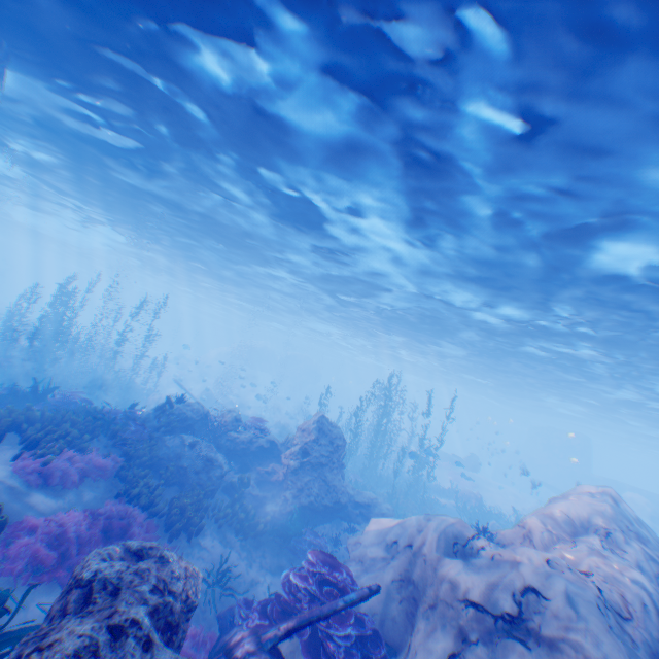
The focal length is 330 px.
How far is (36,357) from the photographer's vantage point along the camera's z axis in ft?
71.1

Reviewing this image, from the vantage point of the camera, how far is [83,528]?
24.5 feet

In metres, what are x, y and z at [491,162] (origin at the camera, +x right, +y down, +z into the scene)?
(4.26, -4.40, 8.66)

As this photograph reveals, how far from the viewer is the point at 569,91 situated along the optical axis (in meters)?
6.43

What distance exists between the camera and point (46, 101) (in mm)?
12844

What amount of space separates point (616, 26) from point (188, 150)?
12.8 meters

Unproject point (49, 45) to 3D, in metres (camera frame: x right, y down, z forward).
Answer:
(-8.40, -8.53, 9.91)

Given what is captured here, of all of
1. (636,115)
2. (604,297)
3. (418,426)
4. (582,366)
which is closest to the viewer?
(636,115)

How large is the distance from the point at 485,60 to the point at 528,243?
6.75 m

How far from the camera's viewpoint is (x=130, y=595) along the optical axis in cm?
406

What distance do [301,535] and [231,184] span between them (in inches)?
561

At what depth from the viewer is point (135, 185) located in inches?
706

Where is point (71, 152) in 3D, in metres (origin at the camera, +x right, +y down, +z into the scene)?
(-12.98, -8.88, 16.58)

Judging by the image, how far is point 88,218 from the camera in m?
28.0

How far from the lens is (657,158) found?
7.12m

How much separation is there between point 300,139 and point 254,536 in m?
13.1

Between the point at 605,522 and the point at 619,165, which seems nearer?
the point at 619,165

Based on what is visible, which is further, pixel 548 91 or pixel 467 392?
pixel 467 392

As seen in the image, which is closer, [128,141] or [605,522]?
[605,522]

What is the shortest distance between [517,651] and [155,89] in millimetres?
15771

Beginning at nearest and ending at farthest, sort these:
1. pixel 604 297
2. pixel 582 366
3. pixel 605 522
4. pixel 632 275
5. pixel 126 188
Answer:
pixel 605 522, pixel 632 275, pixel 604 297, pixel 126 188, pixel 582 366

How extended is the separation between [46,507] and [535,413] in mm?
60191

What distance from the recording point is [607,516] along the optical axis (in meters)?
9.47
